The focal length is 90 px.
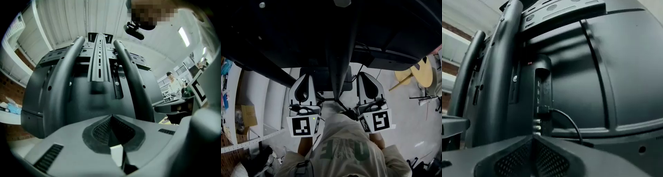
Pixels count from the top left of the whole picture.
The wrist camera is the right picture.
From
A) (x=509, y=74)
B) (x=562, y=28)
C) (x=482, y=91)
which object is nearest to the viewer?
(x=482, y=91)

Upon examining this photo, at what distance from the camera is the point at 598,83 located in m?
0.195

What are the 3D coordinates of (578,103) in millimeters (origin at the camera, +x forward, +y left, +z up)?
(198, -55, -32)

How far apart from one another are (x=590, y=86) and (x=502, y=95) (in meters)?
0.174

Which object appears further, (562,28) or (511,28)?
(562,28)

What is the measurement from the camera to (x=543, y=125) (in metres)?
0.195

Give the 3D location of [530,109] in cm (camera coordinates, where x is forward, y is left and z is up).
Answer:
(19.3, 4.6, -4.5)

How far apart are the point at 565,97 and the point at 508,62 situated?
140 mm

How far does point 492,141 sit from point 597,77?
0.743 ft

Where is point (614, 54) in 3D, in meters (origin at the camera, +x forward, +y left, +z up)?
(0.204, -0.150, 0.079)

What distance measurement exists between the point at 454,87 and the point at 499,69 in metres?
0.238

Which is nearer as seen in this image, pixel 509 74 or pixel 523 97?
pixel 509 74

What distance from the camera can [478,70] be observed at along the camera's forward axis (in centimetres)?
28.9

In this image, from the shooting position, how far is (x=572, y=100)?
20.5cm

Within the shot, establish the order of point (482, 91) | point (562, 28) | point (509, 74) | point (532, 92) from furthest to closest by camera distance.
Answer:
1. point (562, 28)
2. point (532, 92)
3. point (509, 74)
4. point (482, 91)

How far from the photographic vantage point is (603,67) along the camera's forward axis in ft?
0.653

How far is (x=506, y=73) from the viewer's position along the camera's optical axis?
0.456ft

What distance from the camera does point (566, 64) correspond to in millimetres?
238

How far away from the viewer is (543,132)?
0.190 m

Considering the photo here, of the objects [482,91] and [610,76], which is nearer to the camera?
[482,91]

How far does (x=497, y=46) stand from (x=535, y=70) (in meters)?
0.106

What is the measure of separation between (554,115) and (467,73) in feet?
1.026

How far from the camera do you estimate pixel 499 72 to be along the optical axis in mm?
128
